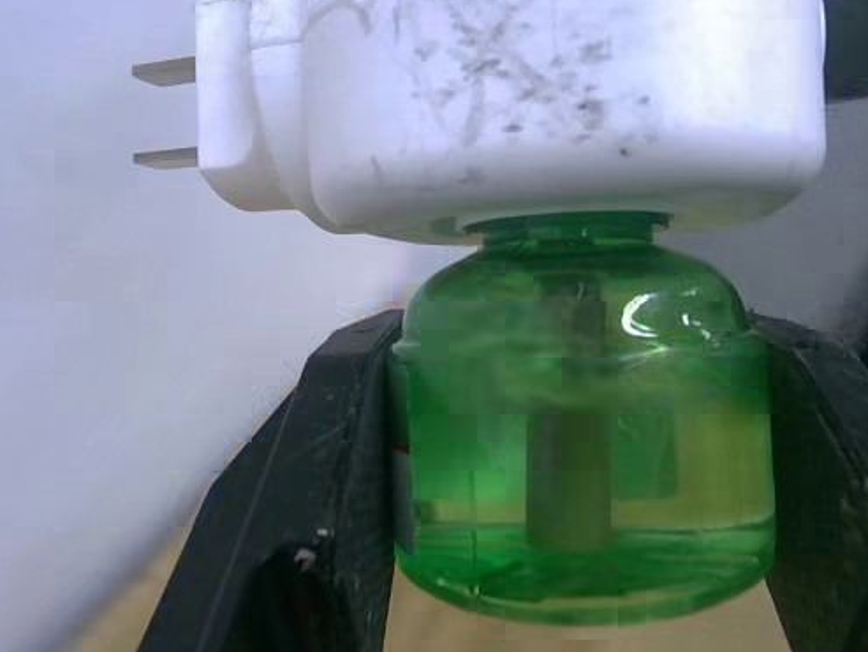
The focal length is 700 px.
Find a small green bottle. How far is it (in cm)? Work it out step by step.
Pixel: (581, 365)
Endpoints: (396, 422), (767, 415)
Apparent size = √((767 - 396)² + (422 - 415)²) = 371 px
Physical size ≈ 3.9 cm
Depth = focal length × physical size / apparent size = 700 × 3.9 / 371 = 7.4 cm
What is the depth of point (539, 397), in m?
0.068
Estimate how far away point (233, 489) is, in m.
0.062
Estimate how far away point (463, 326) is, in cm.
7.1
